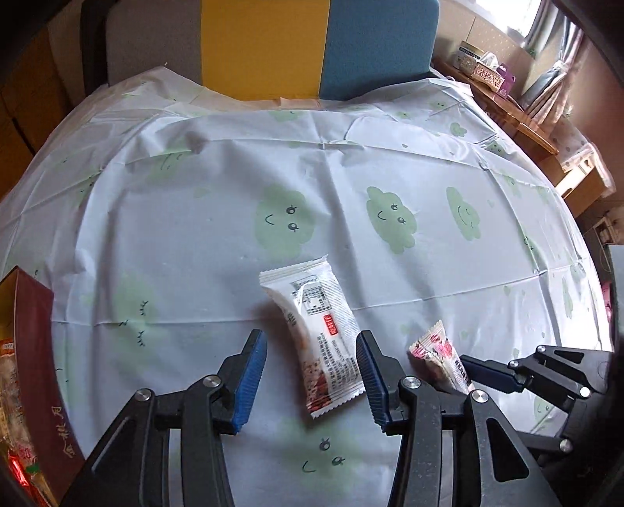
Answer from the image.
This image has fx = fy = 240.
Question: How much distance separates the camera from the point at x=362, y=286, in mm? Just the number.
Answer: 163

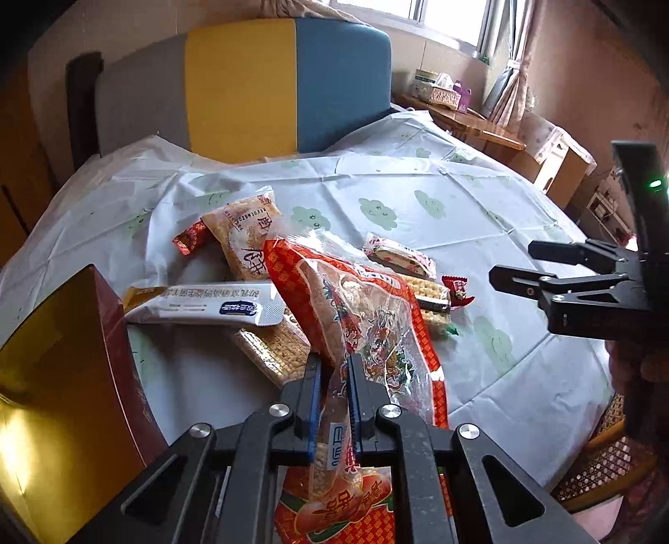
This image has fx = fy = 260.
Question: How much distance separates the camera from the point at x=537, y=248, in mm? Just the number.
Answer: 178

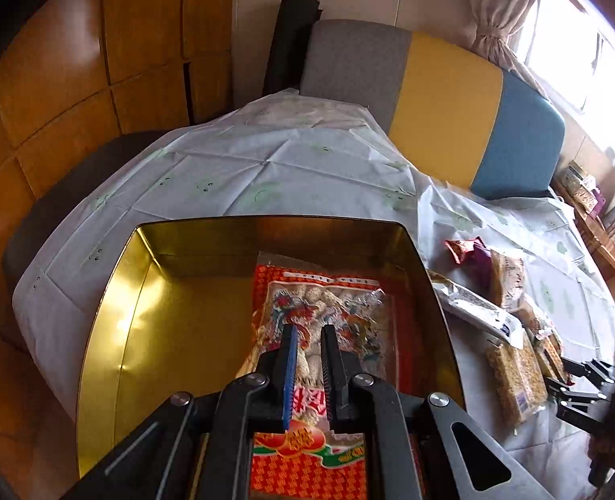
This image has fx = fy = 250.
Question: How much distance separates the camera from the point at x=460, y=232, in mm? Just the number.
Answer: 310

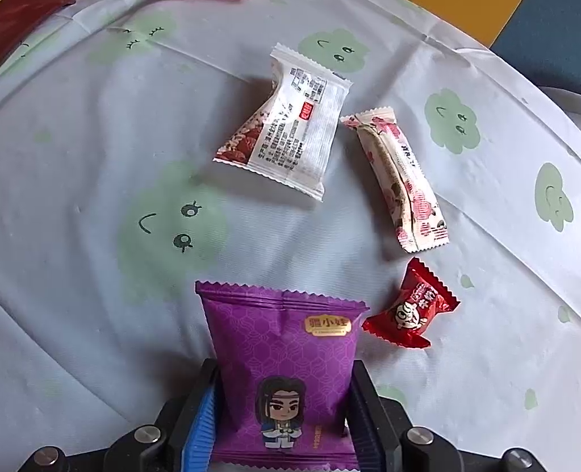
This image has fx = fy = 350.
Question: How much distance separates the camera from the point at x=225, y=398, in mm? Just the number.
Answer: 100

